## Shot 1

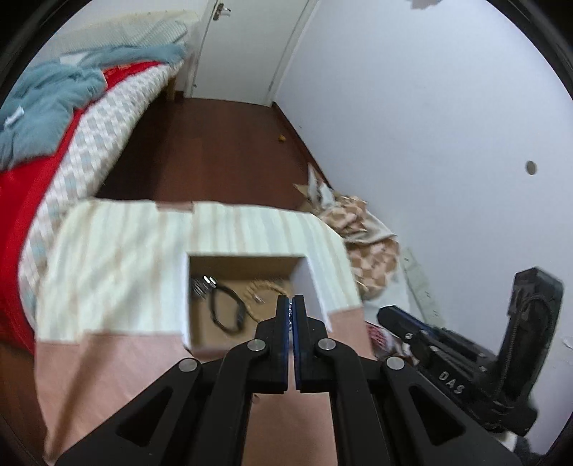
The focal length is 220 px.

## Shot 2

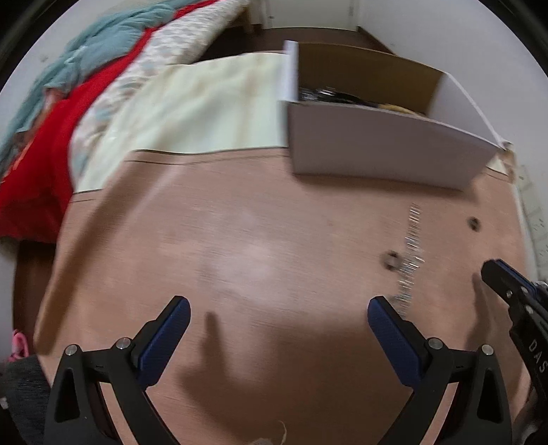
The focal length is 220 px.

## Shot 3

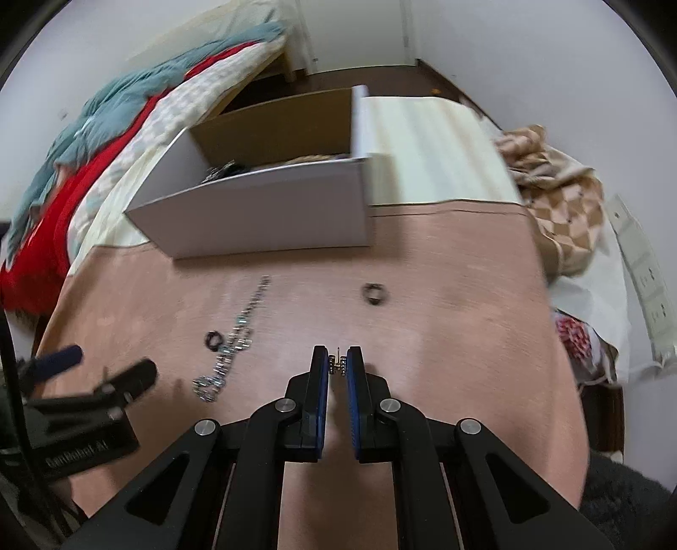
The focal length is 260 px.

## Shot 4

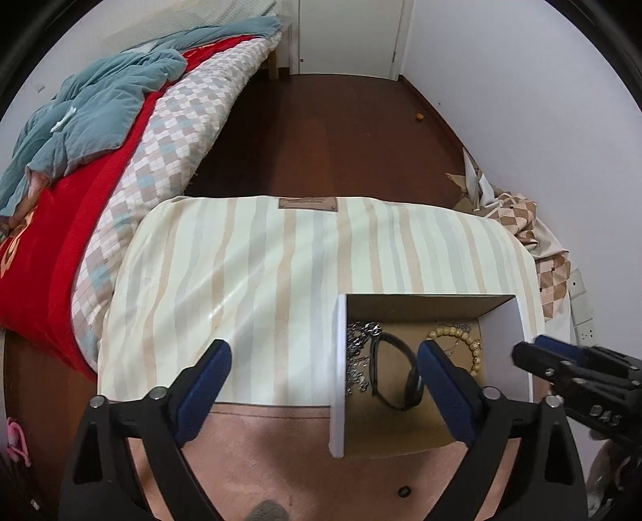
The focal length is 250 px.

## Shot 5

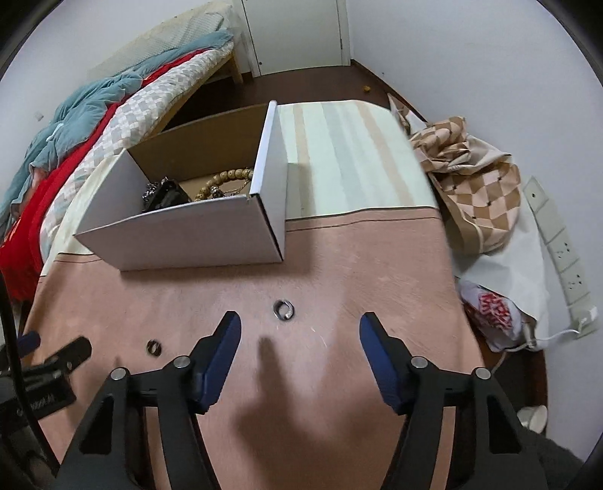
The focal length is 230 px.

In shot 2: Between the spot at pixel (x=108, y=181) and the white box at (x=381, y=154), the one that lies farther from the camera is the spot at pixel (x=108, y=181).
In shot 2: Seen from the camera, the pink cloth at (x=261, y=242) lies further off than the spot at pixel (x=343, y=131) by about 3.0 cm.
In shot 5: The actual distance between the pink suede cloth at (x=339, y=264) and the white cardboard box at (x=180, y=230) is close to 11.1 cm.
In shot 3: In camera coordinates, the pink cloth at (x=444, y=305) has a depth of 14.8 cm.
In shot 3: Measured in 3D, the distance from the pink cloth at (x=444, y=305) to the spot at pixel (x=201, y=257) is 19.0 cm.
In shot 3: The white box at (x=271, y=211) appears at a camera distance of 14.9 cm.
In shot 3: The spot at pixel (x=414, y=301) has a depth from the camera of 15.3 cm.
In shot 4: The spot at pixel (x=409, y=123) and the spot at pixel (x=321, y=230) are 141.4 cm apart.
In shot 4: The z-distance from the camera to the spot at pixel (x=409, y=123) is 125.8 cm.
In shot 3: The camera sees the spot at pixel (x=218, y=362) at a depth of 15.4 cm.
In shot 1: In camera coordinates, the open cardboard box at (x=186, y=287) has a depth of 23.9 cm.
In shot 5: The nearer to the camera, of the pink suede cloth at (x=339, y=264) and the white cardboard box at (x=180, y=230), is the white cardboard box.
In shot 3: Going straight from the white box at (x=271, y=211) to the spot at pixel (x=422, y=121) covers 21.8 cm.
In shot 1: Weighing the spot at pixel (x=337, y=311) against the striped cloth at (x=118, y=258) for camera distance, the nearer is the striped cloth at (x=118, y=258).
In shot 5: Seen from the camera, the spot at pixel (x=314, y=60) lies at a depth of 161.6 cm.
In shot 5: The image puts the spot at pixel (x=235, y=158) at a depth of 21.9 cm.
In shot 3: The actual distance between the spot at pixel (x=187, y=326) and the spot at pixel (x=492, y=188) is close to 27.2 cm.
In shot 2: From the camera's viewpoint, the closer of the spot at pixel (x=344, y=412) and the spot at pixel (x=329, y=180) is the spot at pixel (x=344, y=412).
